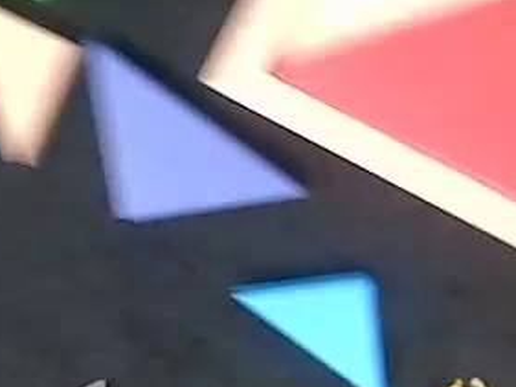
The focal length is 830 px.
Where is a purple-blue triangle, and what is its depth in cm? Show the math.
Pixel: (169, 142)
Edge pixels: (118, 217), (202, 110)
Size in the image = sqrt((202 - 118)^2 + (217 - 110)^2) = 136 px
Physical size: about 3.6 cm
Depth = focal length * physical size / size in the image = 830 * 3.6 / 136 = 22.0 cm
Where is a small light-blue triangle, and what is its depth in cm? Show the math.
Pixel: (325, 327)
Edge pixels: (306, 353), (363, 274)
Size in the image = sqrt((363 - 306)^2 + (353 - 274)^2) = 97 px
Physical size: about 2.5 cm
Depth = focal length * physical size / size in the image = 830 * 2.5 / 97 = 21.4 cm
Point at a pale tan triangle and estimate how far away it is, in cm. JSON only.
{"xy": [15, 70], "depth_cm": 21.7}
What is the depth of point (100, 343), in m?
0.242
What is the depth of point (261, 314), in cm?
22.9
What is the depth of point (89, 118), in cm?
22.4
